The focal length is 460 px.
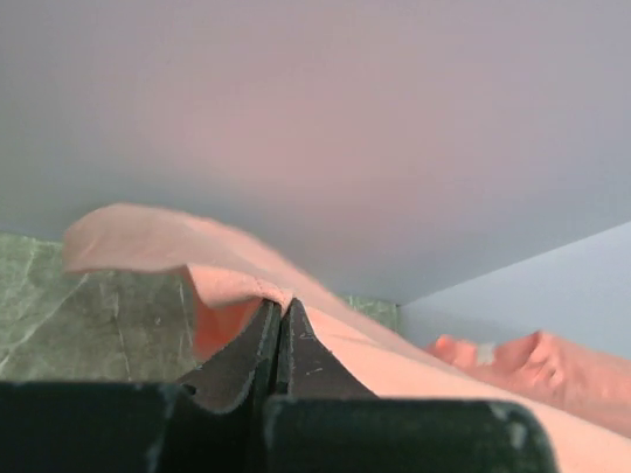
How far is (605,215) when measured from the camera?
77.7cm

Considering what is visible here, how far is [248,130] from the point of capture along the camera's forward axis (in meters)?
0.44

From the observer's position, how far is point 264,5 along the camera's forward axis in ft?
1.06

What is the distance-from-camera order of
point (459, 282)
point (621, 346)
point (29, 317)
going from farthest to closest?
point (459, 282)
point (621, 346)
point (29, 317)

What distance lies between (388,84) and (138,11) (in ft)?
0.70

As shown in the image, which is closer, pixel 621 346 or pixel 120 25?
pixel 120 25

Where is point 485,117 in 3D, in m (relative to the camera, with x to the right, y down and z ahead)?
(0.176, -0.124, 0.482)

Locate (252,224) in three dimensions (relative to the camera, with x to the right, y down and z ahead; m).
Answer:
(-0.084, -0.015, 0.615)

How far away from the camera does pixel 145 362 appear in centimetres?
57.4

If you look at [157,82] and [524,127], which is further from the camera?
[524,127]

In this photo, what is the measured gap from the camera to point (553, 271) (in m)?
0.88

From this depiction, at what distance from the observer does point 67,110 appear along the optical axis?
37.9cm

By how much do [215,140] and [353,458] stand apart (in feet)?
1.45

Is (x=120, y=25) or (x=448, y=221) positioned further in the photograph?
(x=448, y=221)

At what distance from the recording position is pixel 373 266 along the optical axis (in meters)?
0.83

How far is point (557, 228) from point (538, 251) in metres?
0.11

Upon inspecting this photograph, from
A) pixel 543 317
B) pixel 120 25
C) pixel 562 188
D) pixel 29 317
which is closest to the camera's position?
pixel 120 25

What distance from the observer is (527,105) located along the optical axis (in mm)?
475

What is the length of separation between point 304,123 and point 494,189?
32.1 cm

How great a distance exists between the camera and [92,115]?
15.31 inches

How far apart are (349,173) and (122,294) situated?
33.2 centimetres

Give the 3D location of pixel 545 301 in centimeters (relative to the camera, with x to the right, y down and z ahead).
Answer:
(43.7, 12.5, 87.4)

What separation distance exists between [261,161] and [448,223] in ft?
1.14
